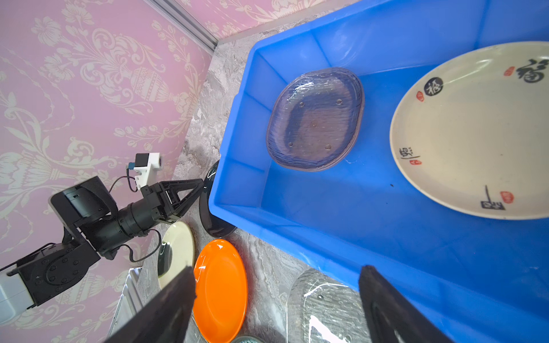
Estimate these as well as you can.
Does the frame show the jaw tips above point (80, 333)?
yes
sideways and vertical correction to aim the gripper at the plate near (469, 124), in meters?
0.191 m to the right, 0.038 m up
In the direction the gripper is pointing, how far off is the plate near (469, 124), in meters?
about 0.121 m
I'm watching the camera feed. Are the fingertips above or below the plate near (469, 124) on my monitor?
below
